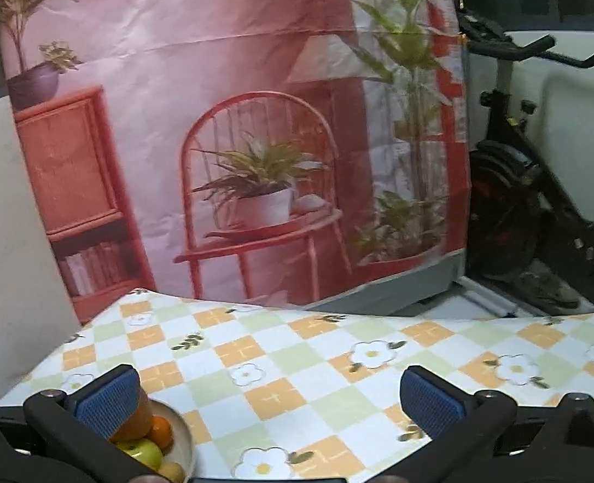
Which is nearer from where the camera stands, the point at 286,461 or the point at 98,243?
the point at 286,461

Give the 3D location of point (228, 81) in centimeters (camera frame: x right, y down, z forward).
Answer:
(-15.1, -36.6, 87.1)

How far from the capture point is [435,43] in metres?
1.076

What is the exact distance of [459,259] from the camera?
1378mm

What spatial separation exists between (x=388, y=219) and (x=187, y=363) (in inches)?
32.42

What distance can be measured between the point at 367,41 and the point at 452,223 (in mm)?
646

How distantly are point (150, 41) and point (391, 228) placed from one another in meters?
0.827

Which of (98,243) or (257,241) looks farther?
(257,241)

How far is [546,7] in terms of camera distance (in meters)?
1.189

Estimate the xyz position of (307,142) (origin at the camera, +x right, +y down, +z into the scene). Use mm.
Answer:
(27, -247, 1001)

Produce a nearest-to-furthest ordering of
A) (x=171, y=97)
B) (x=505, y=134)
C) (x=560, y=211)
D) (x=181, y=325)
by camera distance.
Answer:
(x=181, y=325), (x=171, y=97), (x=560, y=211), (x=505, y=134)

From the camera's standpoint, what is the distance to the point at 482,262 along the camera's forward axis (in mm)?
1404

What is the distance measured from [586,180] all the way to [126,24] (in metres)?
1.460

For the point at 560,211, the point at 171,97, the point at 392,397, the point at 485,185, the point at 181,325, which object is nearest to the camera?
the point at 392,397

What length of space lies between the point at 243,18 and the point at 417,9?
21.10 inches

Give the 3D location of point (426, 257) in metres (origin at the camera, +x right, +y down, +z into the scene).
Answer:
(0.423, 0.047, 1.289)

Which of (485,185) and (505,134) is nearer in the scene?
(505,134)

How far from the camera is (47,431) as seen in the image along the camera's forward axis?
64 mm

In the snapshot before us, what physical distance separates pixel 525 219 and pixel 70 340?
4.249 feet

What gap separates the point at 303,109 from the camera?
97.1cm

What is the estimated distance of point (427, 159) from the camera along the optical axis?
1.179m

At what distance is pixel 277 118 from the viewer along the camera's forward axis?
94.8cm

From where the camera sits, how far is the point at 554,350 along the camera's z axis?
1.378 feet
